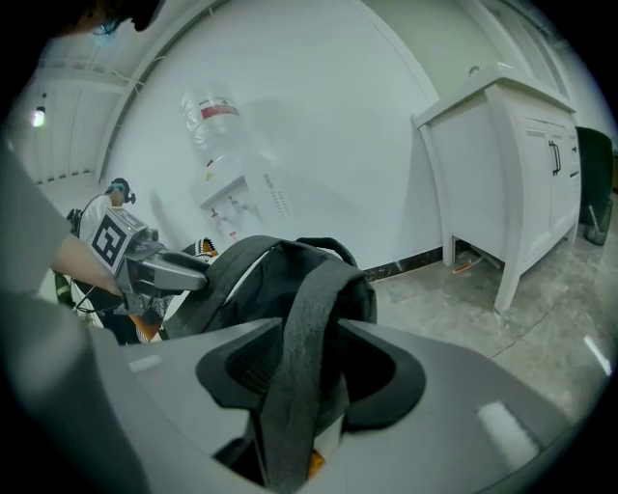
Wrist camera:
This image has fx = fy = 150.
What's the 3D distance the point at (210, 160) to the point at (384, 232), in cm? Just the number.
=> 88.0
Along the viewing direction, how far away is the point at (332, 142), in cm? Just the number.
=> 59.5
Compute the depth of the point at (287, 201) in camera coordinates. Use cm. Just the number.
=> 74.3
What's the length of the vector from the point at (300, 225) to the point at (359, 261), in cm? Just the number.
=> 39.3
Measure the straight-line distance from the point at (287, 201) to the point at (332, 142). Use cm. Just the number.
=> 36.9
What distance is the point at (210, 160) from the camera at, in cm? Just the number.
=> 47.4
